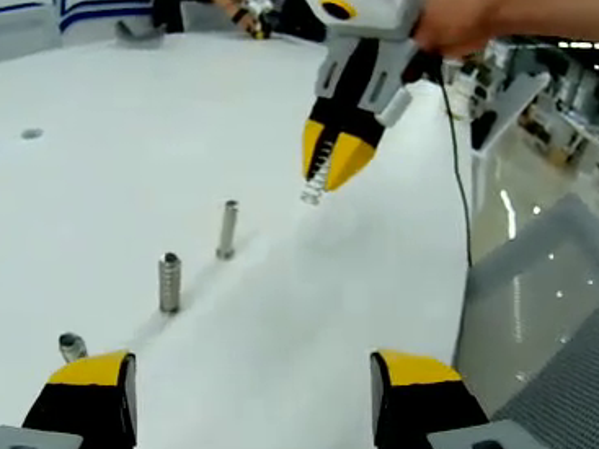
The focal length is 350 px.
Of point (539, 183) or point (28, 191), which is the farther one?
point (539, 183)

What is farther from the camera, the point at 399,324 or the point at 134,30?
the point at 134,30

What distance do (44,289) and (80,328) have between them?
0.172 feet

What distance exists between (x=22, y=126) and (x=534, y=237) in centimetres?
72.3

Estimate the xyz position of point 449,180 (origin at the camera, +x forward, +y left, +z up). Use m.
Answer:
(0.598, -0.281, 0.075)

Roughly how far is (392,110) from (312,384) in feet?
0.676

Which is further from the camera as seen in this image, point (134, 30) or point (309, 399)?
point (134, 30)

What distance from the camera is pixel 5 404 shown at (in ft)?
0.469

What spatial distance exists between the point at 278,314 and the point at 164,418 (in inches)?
4.99

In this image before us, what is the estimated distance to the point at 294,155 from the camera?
1.688 feet

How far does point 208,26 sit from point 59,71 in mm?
950

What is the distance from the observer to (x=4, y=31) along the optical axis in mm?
606

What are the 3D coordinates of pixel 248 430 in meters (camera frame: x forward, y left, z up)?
(0.197, 0.028, -0.135)

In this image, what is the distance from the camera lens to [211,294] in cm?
27.8

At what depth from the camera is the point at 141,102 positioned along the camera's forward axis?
0.555 metres

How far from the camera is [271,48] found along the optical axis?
127.7 centimetres

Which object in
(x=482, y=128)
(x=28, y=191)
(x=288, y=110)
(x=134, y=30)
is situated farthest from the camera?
(x=482, y=128)

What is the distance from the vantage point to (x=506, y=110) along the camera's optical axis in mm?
1097

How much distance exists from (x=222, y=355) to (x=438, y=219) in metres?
0.360

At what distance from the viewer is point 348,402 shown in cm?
23.0

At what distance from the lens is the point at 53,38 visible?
2.535 feet

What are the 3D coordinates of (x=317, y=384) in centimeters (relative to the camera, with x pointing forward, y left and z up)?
(23.7, -1.6, -11.8)

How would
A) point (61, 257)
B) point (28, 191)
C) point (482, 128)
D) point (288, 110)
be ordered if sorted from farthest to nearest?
point (482, 128) → point (288, 110) → point (28, 191) → point (61, 257)
